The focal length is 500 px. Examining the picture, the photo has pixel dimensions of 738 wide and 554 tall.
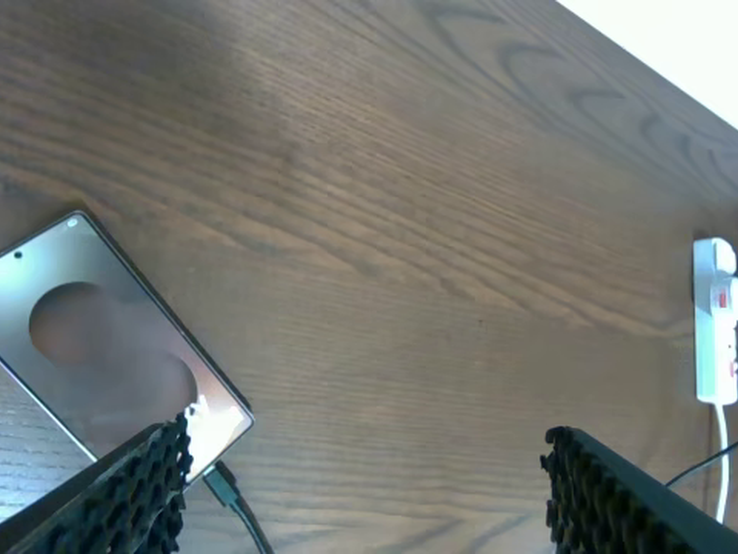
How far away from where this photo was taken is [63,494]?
0.228ft

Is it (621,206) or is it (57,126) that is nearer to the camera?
(57,126)

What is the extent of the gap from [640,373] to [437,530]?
31.2 centimetres

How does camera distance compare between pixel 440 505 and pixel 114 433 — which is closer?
pixel 114 433

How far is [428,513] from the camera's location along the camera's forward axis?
15.25 inches

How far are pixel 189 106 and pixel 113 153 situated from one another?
2.30 inches

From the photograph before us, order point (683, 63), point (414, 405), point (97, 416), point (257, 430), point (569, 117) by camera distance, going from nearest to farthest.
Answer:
point (97, 416) → point (257, 430) → point (414, 405) → point (569, 117) → point (683, 63)

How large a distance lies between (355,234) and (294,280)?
6.3 centimetres

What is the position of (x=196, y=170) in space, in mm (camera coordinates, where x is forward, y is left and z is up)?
(327, 112, 69)

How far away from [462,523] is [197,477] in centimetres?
22.2

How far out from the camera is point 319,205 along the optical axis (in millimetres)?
369

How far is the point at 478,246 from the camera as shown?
0.446m

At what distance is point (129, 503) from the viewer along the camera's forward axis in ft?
0.247

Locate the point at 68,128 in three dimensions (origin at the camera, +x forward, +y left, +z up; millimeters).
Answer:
(292, 174, 86)

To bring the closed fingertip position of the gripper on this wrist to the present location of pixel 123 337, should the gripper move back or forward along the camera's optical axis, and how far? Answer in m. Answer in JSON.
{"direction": "forward", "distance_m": 0.191}

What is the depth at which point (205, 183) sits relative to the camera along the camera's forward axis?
32.9 centimetres

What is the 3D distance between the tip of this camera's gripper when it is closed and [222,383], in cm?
23.5

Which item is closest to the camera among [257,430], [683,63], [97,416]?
[97,416]

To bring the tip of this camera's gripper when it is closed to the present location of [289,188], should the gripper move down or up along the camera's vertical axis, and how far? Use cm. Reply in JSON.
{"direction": "up", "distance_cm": 9.7}

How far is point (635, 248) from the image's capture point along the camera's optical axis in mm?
574

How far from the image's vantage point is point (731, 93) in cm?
67.5

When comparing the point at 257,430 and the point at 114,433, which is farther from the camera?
the point at 257,430

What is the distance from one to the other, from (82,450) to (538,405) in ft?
1.209

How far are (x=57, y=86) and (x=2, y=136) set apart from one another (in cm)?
4.2

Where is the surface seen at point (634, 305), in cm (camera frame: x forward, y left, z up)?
(55.9, -30.2, -3.2)

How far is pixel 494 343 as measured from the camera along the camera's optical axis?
1.454 feet

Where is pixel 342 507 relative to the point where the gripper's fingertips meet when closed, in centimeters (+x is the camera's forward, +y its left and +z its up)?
(25.7, 2.0, -12.8)
